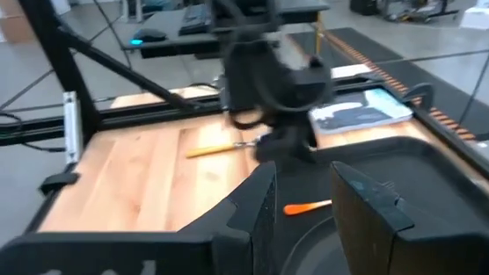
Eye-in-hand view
How far in front of the tool tip does the orange handle located at (308, 206) sit along the tool axis, ignoring sideways offset? Answer in a sentence. -> Projected onto the approach axis, the distance from the fingertips to the orange handle located at (308, 206) comes to 0.280 m.
In the left-right direction, how far is the orange handle located at (308, 206) from the fingers? Answer in a sentence. -> Centering the tool tip on the orange handle located at (308, 206) calls for a sideways translation of 0.036 m right.
